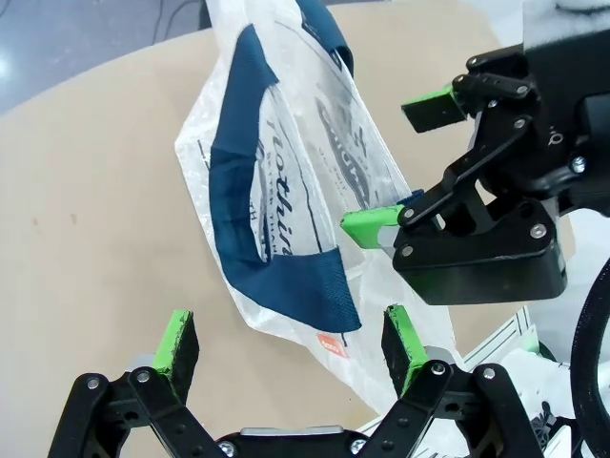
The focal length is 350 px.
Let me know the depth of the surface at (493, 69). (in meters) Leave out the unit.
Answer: 0.153
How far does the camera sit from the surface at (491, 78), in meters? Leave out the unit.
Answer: 0.135
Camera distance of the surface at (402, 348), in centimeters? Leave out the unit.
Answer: 11.8
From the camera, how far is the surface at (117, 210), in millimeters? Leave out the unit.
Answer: 375
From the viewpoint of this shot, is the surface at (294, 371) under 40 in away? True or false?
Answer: true
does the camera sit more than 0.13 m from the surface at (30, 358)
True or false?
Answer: true
